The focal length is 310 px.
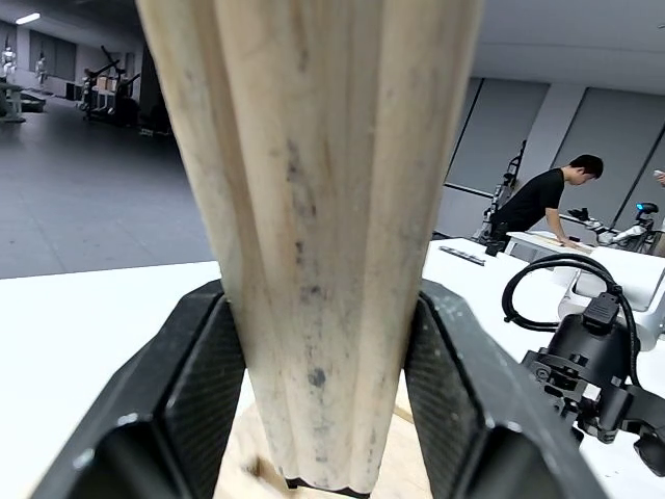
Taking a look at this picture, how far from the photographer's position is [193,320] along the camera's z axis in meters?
0.07

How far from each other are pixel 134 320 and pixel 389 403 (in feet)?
1.14

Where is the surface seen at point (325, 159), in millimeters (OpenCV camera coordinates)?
(-1, -17, 51)

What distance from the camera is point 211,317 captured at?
67 millimetres

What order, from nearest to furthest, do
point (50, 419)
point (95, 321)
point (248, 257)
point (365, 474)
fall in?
1. point (248, 257)
2. point (365, 474)
3. point (50, 419)
4. point (95, 321)

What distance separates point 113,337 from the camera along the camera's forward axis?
12.25 inches

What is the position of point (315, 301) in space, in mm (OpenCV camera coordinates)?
(-4, 8, 66)

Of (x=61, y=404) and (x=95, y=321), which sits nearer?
(x=61, y=404)

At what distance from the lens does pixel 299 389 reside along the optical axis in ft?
0.27

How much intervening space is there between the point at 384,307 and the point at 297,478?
80 millimetres

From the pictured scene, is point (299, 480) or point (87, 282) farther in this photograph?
point (87, 282)

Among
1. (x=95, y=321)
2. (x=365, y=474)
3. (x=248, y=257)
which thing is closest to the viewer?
(x=248, y=257)

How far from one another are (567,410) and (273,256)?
0.904 ft

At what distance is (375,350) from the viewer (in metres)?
0.07

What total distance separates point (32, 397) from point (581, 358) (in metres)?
0.41

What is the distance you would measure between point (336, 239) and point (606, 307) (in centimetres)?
28.3

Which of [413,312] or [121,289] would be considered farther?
[121,289]

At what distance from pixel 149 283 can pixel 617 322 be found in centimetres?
49.5

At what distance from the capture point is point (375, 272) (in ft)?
0.20

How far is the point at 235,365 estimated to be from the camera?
2.97 inches

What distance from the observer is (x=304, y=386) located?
3.18 inches

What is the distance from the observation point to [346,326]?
6.9 cm

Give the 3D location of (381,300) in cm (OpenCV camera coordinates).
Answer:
(1.0, 0.7, 6.4)
